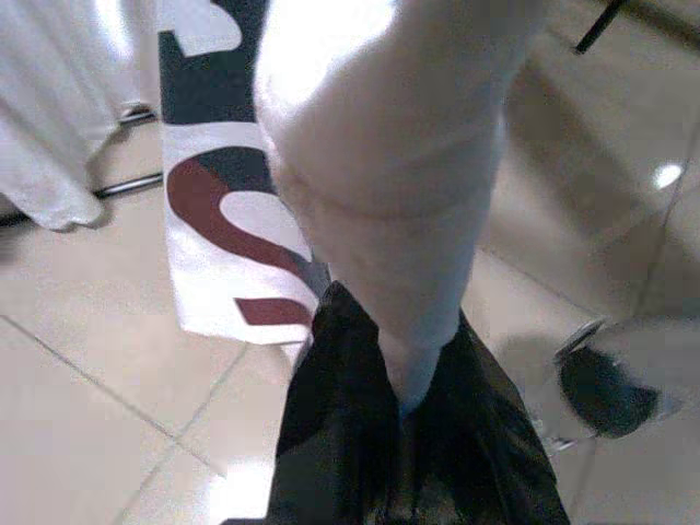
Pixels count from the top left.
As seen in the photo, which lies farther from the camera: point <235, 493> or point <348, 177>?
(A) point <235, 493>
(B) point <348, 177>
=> A
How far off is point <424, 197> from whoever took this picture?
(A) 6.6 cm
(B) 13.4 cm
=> A
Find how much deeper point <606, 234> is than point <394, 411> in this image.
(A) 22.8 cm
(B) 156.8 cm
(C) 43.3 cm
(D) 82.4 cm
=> D
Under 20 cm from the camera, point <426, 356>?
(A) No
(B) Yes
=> B
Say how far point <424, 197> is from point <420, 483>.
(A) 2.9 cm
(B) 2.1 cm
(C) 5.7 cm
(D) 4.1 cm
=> D
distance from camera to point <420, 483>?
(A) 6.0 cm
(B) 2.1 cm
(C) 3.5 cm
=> A
